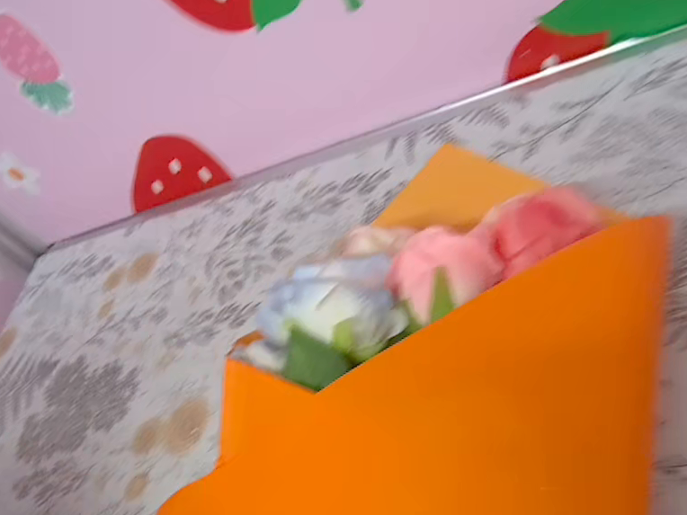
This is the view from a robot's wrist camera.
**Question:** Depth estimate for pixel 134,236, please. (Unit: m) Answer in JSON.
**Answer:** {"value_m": 0.661}

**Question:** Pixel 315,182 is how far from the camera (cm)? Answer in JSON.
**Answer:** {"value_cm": 53.8}

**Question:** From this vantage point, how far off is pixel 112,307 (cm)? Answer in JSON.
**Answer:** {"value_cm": 59.8}

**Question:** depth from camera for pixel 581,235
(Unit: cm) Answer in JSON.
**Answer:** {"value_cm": 31.7}

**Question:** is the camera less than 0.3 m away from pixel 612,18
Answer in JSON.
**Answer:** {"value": false}

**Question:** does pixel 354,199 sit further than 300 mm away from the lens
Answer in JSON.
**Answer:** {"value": true}

